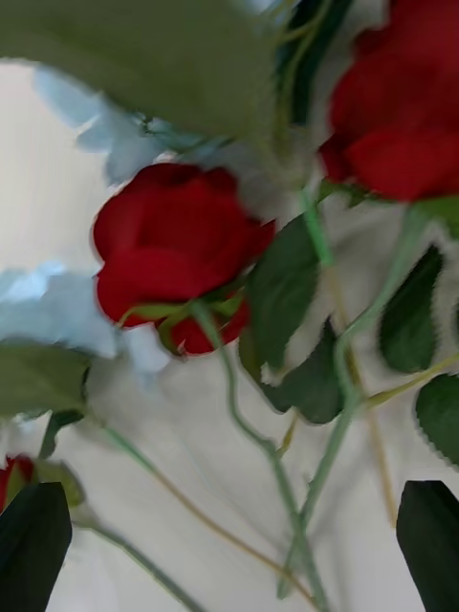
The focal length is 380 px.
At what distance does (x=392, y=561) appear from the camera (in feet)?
0.632

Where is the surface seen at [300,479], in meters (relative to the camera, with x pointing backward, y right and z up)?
(-0.214, 0.044, -0.099)

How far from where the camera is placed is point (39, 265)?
0.315 m

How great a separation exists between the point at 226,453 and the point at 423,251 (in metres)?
0.167

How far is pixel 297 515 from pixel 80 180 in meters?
0.262

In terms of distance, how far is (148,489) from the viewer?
0.961 ft

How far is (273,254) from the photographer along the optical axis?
185 millimetres

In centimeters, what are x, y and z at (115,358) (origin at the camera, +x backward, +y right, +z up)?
(-28.3, -8.2, -3.8)

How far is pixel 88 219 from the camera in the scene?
0.886 feet

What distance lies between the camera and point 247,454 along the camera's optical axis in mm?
232

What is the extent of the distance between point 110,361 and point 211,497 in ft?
0.403

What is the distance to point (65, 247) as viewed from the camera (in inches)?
11.44

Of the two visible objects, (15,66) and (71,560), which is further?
(71,560)

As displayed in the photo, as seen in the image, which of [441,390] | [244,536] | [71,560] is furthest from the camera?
[71,560]

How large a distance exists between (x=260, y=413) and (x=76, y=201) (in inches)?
7.79

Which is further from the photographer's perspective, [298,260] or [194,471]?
[194,471]

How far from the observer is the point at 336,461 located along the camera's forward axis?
20.0 cm

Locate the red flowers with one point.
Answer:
(177,254)
